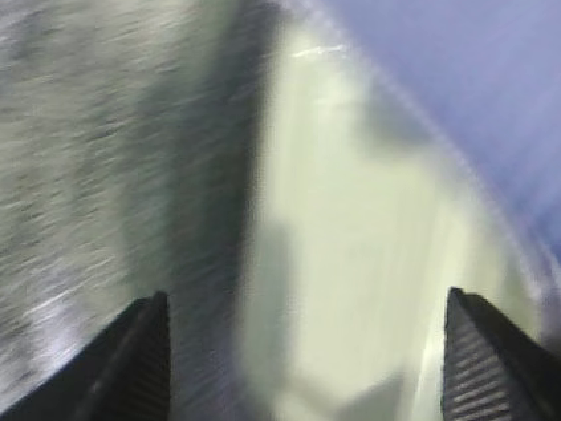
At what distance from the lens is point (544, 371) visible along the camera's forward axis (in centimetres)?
8.8

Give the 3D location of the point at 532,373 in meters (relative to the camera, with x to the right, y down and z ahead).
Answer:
(0.034, 0.022, 0.087)

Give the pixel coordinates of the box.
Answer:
(374, 316)

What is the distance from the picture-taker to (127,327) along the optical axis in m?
0.103

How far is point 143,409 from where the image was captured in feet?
0.333

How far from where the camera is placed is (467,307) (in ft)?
0.352

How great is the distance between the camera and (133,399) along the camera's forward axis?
96 mm

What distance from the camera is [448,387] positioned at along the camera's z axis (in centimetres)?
11.2

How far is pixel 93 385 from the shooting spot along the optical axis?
8.7 centimetres

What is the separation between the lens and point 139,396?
99 mm
